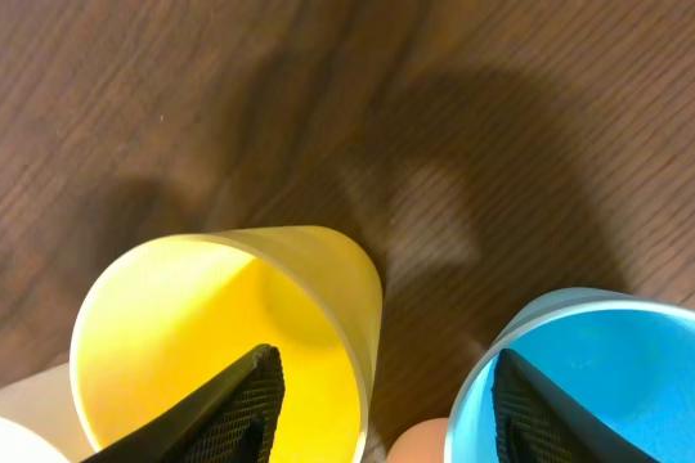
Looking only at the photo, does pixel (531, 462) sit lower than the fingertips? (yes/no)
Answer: yes
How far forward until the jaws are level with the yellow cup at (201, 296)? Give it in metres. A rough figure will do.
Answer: 0.05 m
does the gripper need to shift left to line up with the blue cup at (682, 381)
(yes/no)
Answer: no
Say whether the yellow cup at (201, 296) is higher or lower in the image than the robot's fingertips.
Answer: higher
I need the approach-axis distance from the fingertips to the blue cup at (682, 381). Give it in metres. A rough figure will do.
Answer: 0.04 m
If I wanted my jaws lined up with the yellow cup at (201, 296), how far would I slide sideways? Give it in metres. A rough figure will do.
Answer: left: 0.06 m
